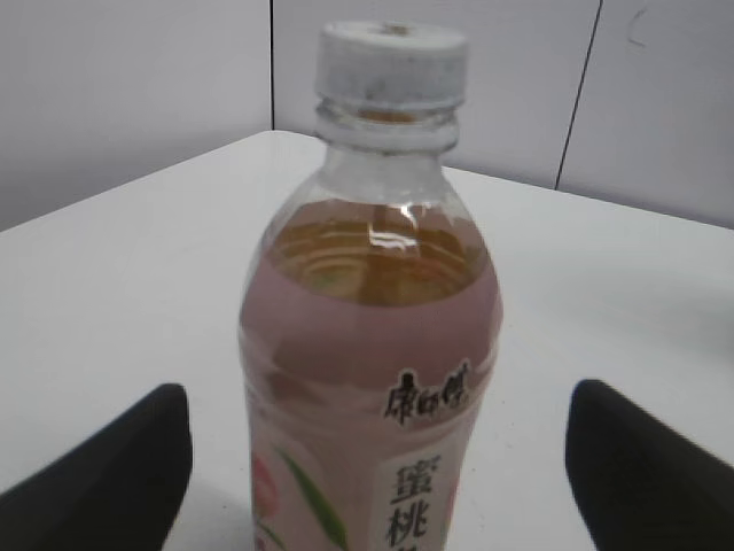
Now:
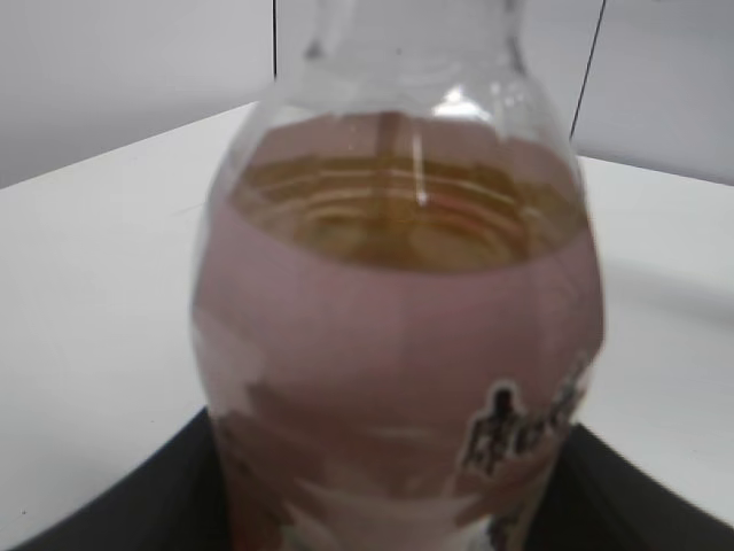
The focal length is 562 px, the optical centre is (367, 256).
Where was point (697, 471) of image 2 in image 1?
hidden
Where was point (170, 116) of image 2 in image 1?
[171, 151]
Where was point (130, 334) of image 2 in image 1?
[121, 385]
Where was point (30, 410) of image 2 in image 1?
[23, 465]
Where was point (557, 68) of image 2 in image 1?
[547, 106]
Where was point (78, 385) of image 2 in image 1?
[70, 439]
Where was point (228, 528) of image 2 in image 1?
on the gripper
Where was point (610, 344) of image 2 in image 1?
hidden
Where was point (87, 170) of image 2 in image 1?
[88, 211]
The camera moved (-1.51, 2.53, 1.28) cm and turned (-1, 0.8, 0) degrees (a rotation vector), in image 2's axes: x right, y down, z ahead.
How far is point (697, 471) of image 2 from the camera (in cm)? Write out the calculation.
In image 1: hidden, so can't triangulate
Depth ≈ 25.3 cm
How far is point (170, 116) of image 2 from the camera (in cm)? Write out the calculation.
In image 1: (171, 151)
Lens distortion: small
Corrected for the turn = (171, 151) rotated by (1, -0.8, 0) degrees = (161, 140)
Shift in y = 140 − 116 = 24 px
Pixels from centre = 140 − 256 = -116 px
Depth = (focal length × move down − pixels from centre × move ahead) / shift = (562 × 2.53 − (-116) × 1.28) / 24 = (1421.86 − (-148.48)) / 24 = 1570.34 / 24 = 65.4 cm
